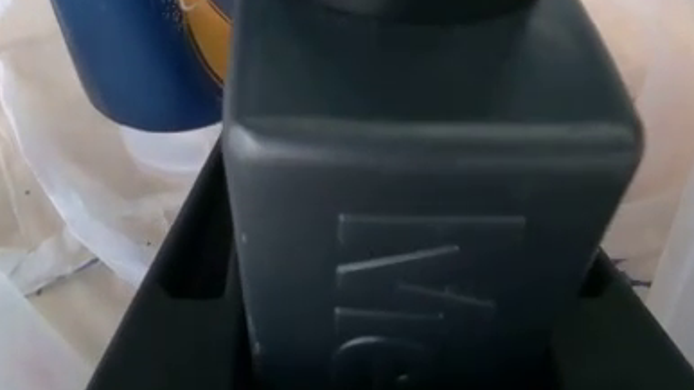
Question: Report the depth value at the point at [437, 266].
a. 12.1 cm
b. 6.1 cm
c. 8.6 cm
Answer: b

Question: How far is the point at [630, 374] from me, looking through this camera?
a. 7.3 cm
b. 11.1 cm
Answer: a

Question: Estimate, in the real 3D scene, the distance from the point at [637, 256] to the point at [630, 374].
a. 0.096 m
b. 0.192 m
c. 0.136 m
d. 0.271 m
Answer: a

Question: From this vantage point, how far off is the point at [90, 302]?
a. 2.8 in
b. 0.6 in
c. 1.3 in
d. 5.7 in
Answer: d

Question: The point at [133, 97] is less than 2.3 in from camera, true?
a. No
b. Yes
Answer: a

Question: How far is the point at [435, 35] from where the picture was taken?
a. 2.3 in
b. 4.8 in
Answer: a

